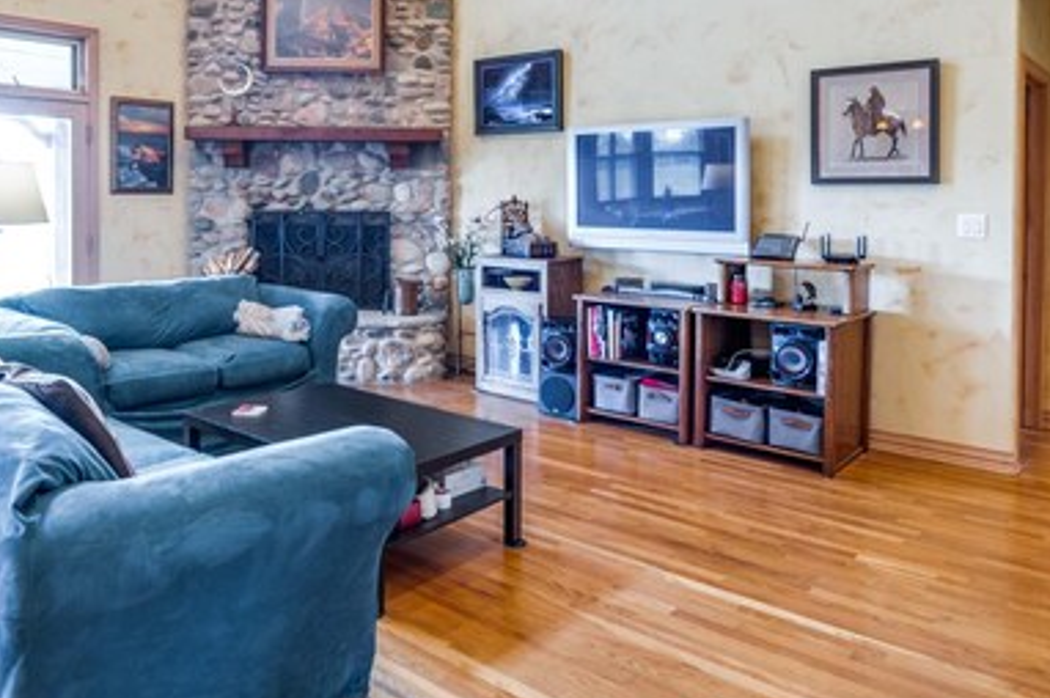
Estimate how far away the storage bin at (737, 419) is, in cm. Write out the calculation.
Edge pixels: (708, 419), (765, 419)
Physical span ≈ 29.3 cm
Span in the image = 765 - 708 = 57 px
Focal length ≈ 840 px
Distance from the camera = focal length · physical span / span in the image = 840 · 29.3 / 57 = 431.8 cm
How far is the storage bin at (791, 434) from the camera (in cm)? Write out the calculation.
Edge pixels: (766, 431), (822, 431)
Physical span ≈ 27.3 cm
Span in the image = 822 - 766 = 56 px
Distance from the camera = focal length · physical span / span in the image = 840 · 27.3 / 56 = 409.5 cm
